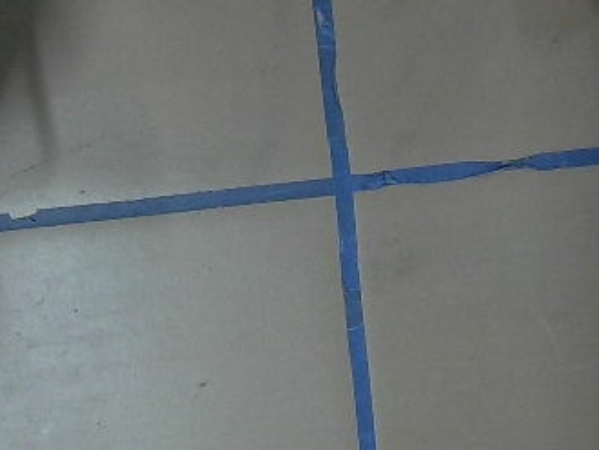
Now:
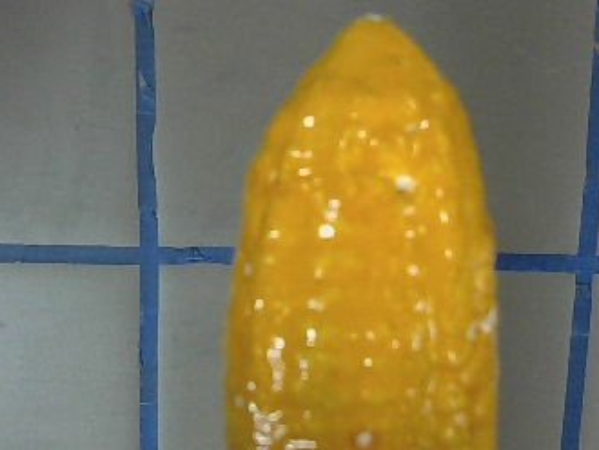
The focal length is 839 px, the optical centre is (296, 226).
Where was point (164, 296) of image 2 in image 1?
[360, 223]
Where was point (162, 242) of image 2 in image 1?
[354, 170]
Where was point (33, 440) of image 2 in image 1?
[250, 376]
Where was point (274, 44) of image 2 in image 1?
out of view
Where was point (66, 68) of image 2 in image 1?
[247, 14]
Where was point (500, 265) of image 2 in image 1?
out of view
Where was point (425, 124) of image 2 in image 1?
moved
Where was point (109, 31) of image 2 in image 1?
out of view
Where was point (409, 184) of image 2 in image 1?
out of view
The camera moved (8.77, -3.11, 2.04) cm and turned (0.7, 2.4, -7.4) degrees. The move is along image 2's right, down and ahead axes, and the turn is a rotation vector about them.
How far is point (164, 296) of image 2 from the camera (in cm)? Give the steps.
Same point in image 1: (360, 223)
Lens distortion: small
Corrected for the turn = (360, 223) rotated by (-0.7, -2.4, 7.4) degrees = (324, 239)
Parallax in x = 324 - 164 = 160 px
Pixels from centre = 324 - 296 = 28 px
Depth = (focal length * move right - pixels from centre * move ahead) / parallax = (839 * 8.77 - 28 * 2.04) / 160 = (7358.03 - 57.12) / 160 = 7300.91 / 160 = 45.6 cm
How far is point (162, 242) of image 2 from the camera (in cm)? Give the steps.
Same point in image 1: (354, 170)
Lens distortion: small
Corrected for the turn = (354, 170) rotated by (-0.7, -2.4, 7.4) degrees = (325, 186)
Parallax in x = 325 - 162 = 163 px
Pixels from centre = 325 - 296 = 29 px
Depth = (focal length * move right - pixels from centre * move ahead) / parallax = (839 * 8.77 - 29 * 2.04) / 163 = (7358.03 - 59.16) / 163 = 7298.87 / 163 = 44.8 cm
